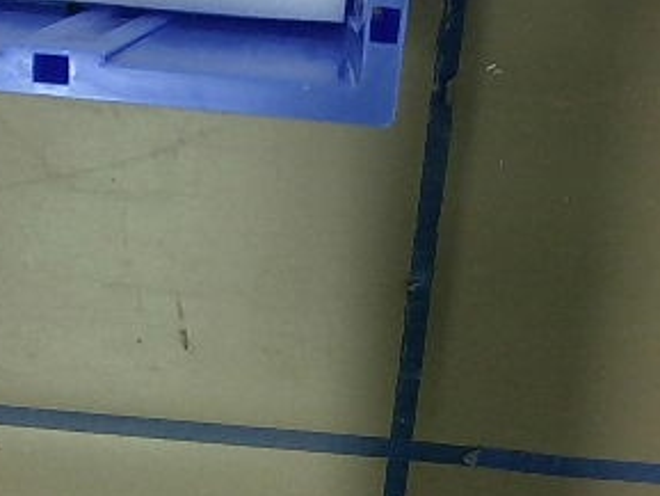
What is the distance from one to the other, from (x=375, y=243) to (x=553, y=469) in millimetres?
135

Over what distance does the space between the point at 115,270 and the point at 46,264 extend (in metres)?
0.031

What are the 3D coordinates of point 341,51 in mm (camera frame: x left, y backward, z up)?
(-4, -372, 70)

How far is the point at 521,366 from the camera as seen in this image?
0.477 meters

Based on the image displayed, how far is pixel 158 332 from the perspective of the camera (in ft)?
1.556

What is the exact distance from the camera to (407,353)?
476 mm

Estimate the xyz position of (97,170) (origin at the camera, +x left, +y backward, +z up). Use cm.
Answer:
(10.1, -45.3, 3.4)

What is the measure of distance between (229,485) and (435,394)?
10.5 cm

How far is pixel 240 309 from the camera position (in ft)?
1.545

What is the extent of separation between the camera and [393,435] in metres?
0.487

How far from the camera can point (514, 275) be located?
465mm

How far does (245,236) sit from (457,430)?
5.20 inches

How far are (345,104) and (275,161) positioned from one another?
14.7 cm

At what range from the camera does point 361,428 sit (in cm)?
48.7

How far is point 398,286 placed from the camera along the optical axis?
46.7 cm

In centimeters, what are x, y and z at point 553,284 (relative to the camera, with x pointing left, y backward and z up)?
(-9.8, -46.5, -1.6)

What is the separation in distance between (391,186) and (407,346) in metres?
0.074

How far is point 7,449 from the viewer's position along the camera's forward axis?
1.615 feet
